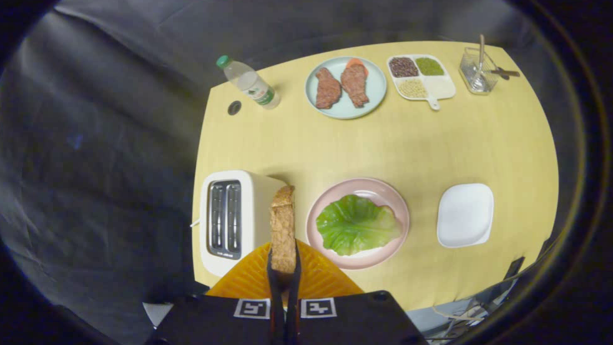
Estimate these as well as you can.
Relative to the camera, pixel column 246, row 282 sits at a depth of 8.7cm.
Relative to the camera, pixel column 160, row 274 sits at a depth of 59.9cm.
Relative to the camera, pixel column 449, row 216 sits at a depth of 33.2cm.
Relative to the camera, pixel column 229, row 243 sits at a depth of 29.6cm.
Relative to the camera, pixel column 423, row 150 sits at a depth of 38.8cm.
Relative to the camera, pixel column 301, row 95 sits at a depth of 51.4cm.
